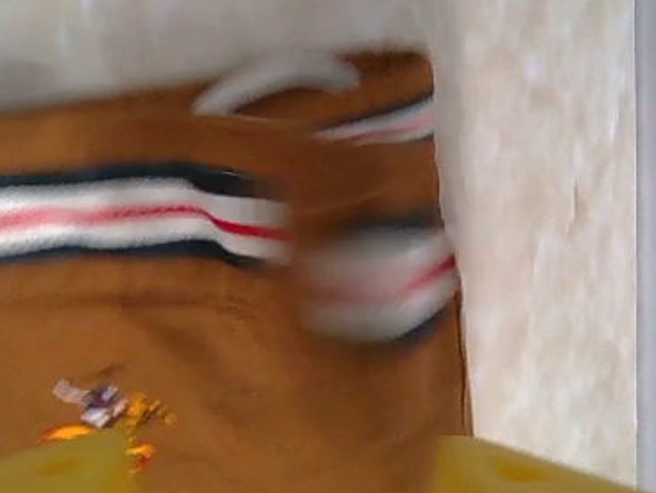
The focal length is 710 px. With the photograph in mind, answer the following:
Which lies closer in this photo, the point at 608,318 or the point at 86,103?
the point at 86,103

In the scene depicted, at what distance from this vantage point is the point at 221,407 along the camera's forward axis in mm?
230

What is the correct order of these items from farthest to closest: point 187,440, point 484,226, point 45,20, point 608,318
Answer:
point 608,318
point 484,226
point 187,440
point 45,20

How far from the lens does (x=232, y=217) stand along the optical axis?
21.2 cm

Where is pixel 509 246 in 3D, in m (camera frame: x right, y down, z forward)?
(0.079, 0.000, 0.313)

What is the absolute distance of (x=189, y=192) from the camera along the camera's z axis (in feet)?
0.67

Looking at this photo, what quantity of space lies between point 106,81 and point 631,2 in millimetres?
241

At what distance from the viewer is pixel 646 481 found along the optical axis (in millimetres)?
441

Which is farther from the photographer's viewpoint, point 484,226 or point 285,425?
point 484,226

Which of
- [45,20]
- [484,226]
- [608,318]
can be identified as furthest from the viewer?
[608,318]

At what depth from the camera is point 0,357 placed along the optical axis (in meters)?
0.19

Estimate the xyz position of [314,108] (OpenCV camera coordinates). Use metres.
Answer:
(-0.005, -0.045, 0.228)

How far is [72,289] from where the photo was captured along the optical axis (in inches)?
7.70

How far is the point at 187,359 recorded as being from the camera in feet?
0.72

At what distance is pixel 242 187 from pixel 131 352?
6.0 centimetres

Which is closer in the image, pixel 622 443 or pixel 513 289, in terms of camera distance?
pixel 513 289

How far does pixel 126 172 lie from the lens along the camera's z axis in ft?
0.64

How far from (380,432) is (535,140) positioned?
0.14 metres

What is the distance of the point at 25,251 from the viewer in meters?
0.18

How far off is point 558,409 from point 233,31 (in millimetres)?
257

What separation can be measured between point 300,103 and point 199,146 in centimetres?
4.0

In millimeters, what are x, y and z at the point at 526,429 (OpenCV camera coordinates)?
(96, 89, 355)
